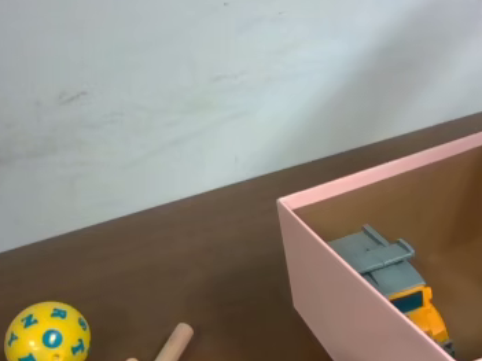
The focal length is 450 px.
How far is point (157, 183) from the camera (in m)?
0.611
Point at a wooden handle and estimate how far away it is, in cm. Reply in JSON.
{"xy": [172, 352], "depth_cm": 34.6}
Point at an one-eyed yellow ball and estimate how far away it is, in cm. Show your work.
Pixel: (50, 331)
Edges: (4, 342), (89, 342)
Size in the image = 89 - 4 = 85 px
True size ~ 6.2 cm
Distance from the camera = focal length * true size / size in the image = 450 * 6.2 / 85 = 32.8 cm
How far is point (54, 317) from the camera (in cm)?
33.8
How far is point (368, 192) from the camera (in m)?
0.341
